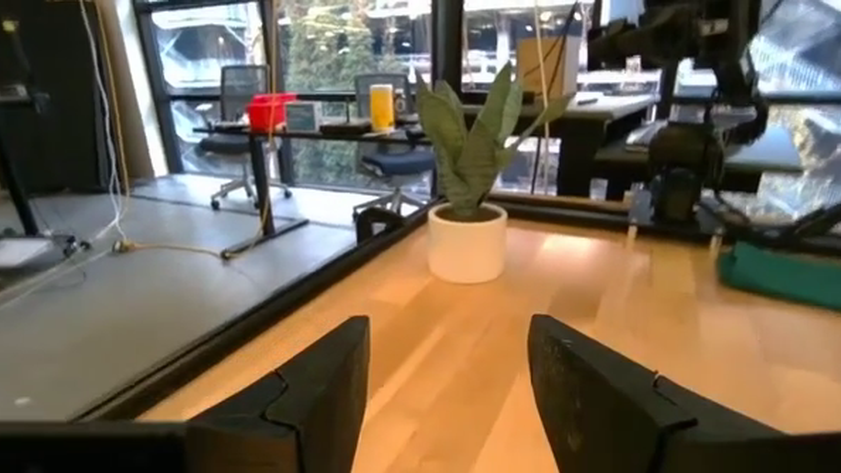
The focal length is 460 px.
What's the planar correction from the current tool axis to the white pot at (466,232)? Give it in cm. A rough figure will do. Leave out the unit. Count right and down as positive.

5, 10

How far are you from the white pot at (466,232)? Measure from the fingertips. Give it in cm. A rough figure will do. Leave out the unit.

42

